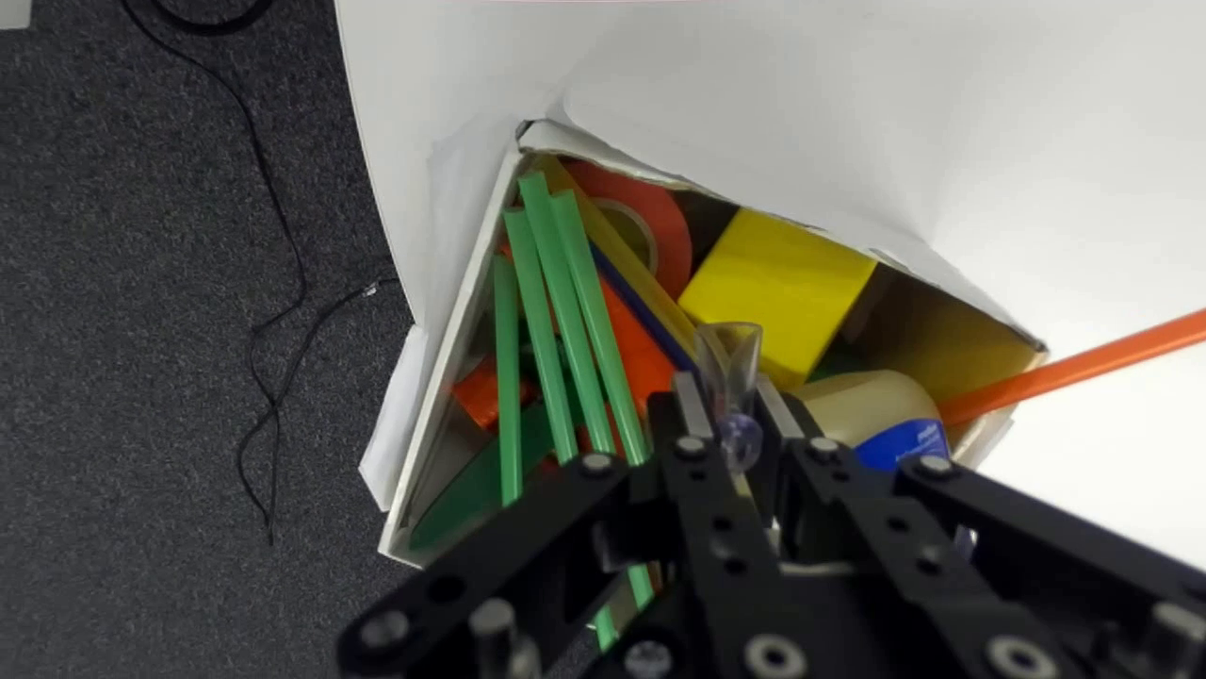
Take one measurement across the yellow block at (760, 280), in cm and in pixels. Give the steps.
Actual size ≈ 5.0 cm
Opposite edges: (713, 248), (837, 331)
Size in the image = √((837 - 713)² + (331 - 248)²) = 149 px
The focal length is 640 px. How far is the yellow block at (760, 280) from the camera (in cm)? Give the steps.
Distance = focal length · actual size / size in the image = 640 · 5.0 / 149 = 21.5 cm
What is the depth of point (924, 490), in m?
0.115
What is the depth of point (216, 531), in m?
1.449
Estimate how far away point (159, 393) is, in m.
1.275
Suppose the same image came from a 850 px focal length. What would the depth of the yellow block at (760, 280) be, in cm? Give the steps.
Distance = focal length · actual size / size in the image = 850 · 5.0 / 149 = 28.5 cm
